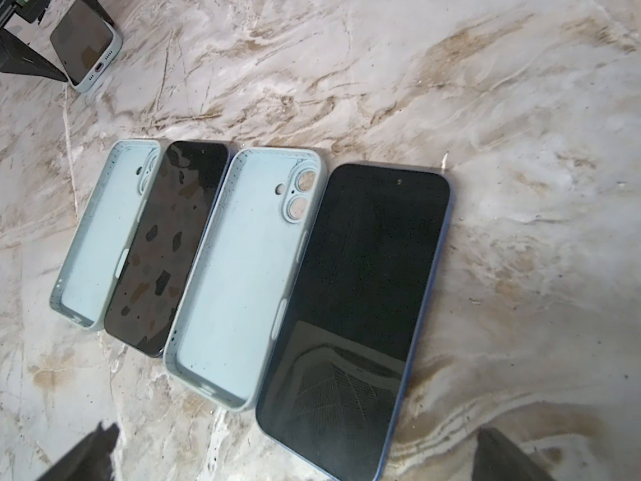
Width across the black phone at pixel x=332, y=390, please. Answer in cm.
~7.0 centimetres
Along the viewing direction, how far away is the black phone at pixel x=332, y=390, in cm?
~18.7 centimetres
